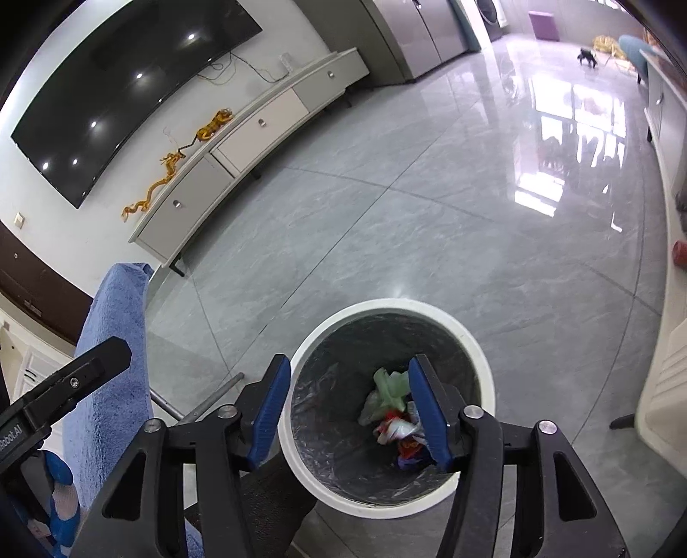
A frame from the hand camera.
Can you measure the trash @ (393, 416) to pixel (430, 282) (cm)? around 32.5cm
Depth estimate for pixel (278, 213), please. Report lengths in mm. around 1084mm
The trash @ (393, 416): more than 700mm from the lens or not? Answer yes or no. no
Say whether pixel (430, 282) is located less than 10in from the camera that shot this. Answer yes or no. no
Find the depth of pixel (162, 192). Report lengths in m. around 1.039m
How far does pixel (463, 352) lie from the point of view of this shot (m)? around 0.245m
